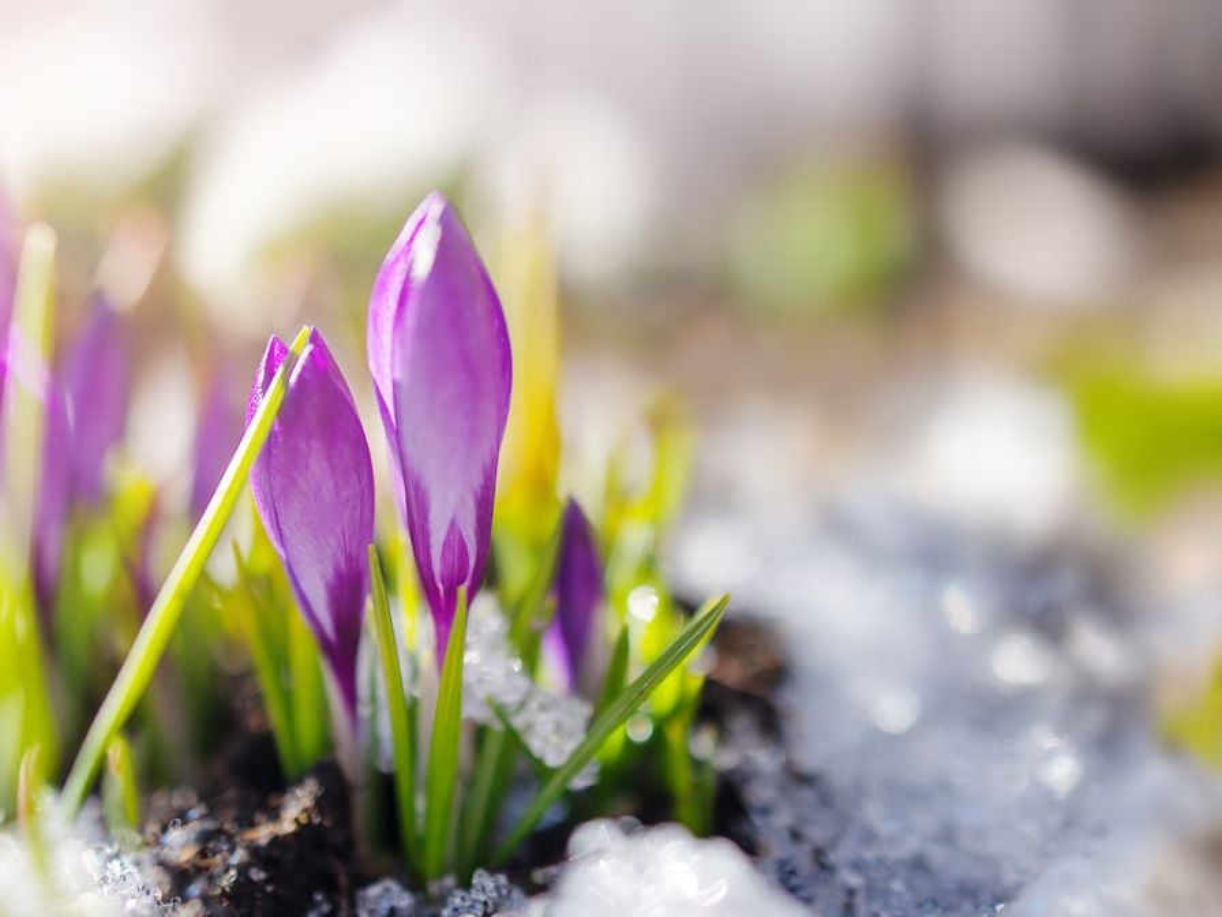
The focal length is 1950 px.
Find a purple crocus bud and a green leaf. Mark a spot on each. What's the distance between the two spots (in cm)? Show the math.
Purple crocus bud: at (441, 397), depth ~ 15.2 cm
Green leaf: at (172, 595), depth ~ 16.0 cm
Gap in the image plane ~ 2.8 cm
Depth gap = 16.0 - 15.2 = 0.8 cm
Total distance = sqrt(gap in the image plane**2 + depth gap**2) = sqrt(2.8**2 + 0.8**2) = 2.9 cm
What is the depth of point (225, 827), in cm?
17.8
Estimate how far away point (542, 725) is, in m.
0.178
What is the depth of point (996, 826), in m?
0.197
